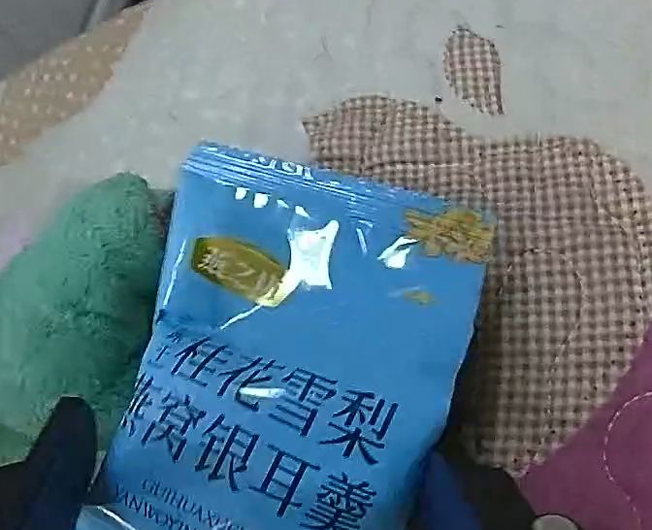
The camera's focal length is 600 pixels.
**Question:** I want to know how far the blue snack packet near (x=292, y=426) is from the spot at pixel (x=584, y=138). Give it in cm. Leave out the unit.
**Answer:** 10.2

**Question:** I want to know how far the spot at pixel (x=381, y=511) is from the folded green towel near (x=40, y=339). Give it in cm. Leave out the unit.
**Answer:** 8.9

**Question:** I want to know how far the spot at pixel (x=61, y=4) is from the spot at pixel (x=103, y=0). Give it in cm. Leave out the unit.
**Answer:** 13.5

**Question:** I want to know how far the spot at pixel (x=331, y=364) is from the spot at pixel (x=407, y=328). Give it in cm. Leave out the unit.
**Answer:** 1.5

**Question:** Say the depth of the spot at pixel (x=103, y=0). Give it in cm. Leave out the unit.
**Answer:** 112.8

